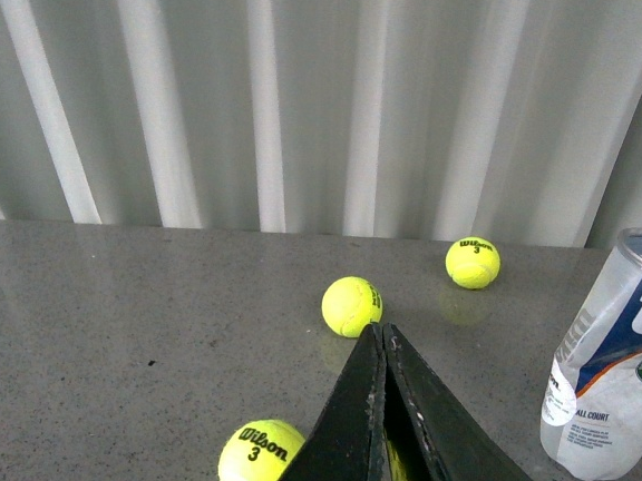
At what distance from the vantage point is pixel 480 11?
544mm

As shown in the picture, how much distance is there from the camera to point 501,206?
2.256 feet

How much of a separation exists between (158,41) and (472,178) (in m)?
0.459

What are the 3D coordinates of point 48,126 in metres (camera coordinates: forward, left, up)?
(0.630, 0.381, 0.160)

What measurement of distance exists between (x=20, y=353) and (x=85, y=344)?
61 mm

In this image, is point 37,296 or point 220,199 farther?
point 220,199

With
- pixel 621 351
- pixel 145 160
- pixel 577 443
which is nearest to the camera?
pixel 621 351

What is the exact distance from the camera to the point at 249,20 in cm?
54.8

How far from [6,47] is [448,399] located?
74.9cm

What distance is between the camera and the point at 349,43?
570mm

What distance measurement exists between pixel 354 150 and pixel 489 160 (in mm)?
191

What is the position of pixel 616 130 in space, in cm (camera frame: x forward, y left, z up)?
(59.1, -40.2, 14.9)

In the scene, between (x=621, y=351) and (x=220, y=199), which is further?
(x=220, y=199)

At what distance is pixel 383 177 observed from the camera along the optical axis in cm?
64.7

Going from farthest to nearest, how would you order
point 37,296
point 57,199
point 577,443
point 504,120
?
point 57,199
point 504,120
point 37,296
point 577,443

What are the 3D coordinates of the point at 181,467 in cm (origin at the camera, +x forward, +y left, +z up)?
(36.0, 11.4, -18.5)

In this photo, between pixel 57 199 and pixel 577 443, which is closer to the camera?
pixel 577 443

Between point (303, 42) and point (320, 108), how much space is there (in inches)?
3.51

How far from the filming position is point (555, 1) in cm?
53.7

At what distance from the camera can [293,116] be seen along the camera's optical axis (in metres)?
0.612

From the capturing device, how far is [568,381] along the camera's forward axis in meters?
0.328

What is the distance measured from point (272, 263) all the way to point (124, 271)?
0.652 ft

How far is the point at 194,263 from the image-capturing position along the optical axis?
62.6 centimetres
